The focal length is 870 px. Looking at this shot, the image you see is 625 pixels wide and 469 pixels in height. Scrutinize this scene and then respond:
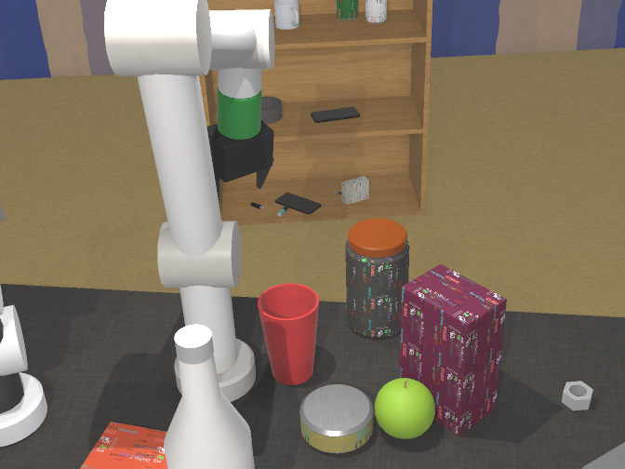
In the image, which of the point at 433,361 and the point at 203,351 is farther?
the point at 433,361

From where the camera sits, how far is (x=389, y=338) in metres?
1.157

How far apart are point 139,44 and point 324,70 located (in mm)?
2078

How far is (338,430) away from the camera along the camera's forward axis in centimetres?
96.9

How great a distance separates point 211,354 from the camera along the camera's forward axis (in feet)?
2.297

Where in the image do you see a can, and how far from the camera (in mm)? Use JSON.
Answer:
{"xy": [337, 419], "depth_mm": 984}

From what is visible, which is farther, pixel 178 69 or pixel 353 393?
pixel 353 393

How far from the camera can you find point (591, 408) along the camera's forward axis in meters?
1.030

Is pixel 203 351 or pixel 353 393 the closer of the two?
pixel 203 351

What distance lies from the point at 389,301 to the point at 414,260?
1490 mm

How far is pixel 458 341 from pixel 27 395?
0.513m

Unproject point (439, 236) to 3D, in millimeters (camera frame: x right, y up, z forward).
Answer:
(397, -7, 2702)

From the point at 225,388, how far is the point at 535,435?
0.369m

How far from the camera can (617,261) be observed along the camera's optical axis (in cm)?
255.3

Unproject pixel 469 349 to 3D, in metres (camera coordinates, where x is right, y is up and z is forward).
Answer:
(0.170, -0.125, 0.936)

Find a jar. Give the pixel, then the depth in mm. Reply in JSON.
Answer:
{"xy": [376, 275], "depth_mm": 1098}

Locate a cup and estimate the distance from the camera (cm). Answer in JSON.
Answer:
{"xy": [290, 333], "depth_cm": 103.1}

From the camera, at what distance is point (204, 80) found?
2.536 metres

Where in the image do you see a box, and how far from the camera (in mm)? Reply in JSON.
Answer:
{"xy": [453, 344], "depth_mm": 944}

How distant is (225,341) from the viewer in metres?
1.040

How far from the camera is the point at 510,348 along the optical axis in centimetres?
113.0
